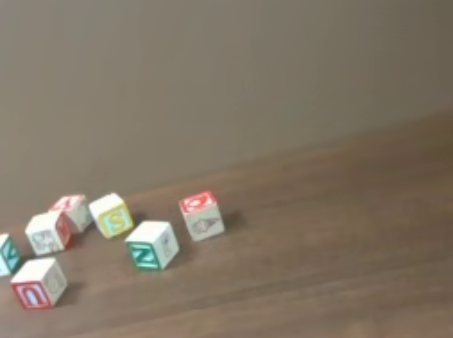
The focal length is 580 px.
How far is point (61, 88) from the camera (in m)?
0.597
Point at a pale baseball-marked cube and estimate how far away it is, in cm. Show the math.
Pixel: (151, 242)
Endpoints: (145, 223), (160, 268)
Size in the image = √((160 - 145)² + (268 - 223)²) = 47 px
Actual size ≈ 4.2 cm
Depth = focal length × actual size / size in the image = 580 × 4.2 / 47 = 51.8 cm
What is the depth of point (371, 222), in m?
0.460
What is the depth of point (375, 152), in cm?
56.7
